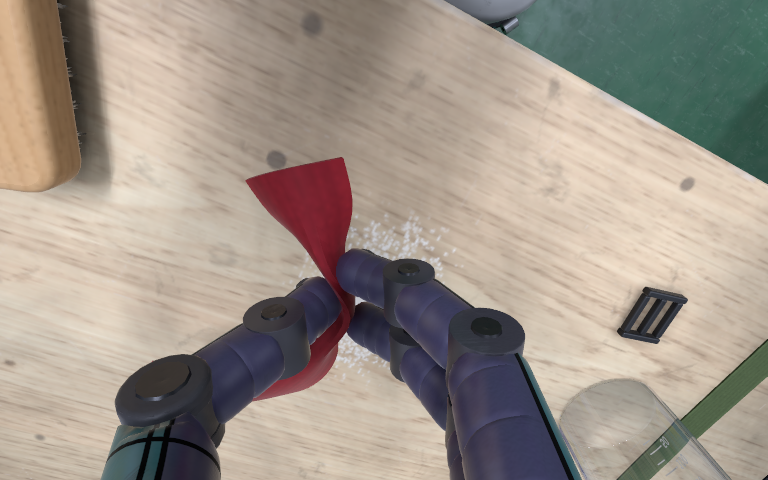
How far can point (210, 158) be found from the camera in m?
0.183

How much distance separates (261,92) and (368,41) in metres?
0.052

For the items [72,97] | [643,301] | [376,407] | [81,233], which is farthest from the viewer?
[376,407]

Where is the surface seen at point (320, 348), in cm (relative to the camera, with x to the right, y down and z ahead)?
(-1.6, 2.7, 9.5)

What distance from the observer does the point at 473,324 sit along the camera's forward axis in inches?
2.39

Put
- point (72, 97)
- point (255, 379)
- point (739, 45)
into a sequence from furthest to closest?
point (739, 45) → point (72, 97) → point (255, 379)

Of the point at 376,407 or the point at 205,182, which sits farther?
the point at 376,407

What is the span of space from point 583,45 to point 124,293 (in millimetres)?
1146

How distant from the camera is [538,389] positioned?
0.051 meters

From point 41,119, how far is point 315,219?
13.3cm

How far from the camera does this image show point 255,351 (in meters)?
0.070

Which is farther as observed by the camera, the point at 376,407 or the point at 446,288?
the point at 376,407

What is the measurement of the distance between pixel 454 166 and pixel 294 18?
0.095m

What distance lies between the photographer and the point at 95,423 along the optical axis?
0.824 feet

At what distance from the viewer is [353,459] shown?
0.912ft

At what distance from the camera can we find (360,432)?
266mm

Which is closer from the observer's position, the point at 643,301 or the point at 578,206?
the point at 578,206

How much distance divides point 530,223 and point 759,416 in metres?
0.247

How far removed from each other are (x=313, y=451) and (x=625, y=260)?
0.775 ft

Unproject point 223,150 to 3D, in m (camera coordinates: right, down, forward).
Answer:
(-0.075, -0.042, 0.181)

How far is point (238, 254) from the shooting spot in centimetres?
20.5

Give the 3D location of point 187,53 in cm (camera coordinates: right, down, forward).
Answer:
(-8.3, -7.9, 16.4)

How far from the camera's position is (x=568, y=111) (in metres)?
0.181
